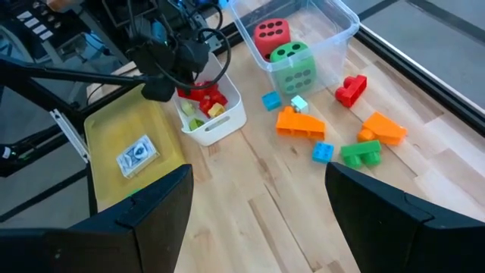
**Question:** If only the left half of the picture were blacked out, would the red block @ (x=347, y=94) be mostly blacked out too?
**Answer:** no

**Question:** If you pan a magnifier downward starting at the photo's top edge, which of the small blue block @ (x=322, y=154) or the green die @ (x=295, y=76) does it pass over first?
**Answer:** the green die

